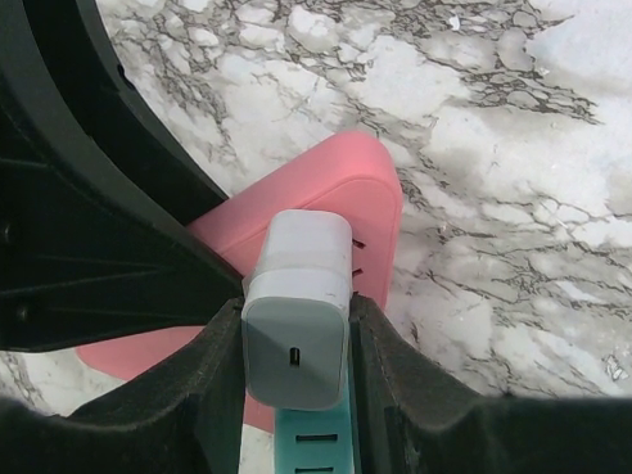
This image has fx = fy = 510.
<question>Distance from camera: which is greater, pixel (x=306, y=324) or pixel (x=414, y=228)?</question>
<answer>pixel (x=414, y=228)</answer>
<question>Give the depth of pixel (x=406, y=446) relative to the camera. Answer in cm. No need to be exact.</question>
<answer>6 cm</answer>
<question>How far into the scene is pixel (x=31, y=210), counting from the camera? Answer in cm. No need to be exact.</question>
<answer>13 cm</answer>
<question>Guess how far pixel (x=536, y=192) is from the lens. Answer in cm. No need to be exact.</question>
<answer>24 cm</answer>
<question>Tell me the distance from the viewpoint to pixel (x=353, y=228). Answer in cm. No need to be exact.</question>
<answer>16 cm</answer>
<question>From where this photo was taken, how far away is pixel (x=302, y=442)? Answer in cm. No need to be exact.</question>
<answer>16 cm</answer>
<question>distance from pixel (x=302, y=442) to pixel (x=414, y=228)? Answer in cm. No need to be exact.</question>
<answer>14 cm</answer>
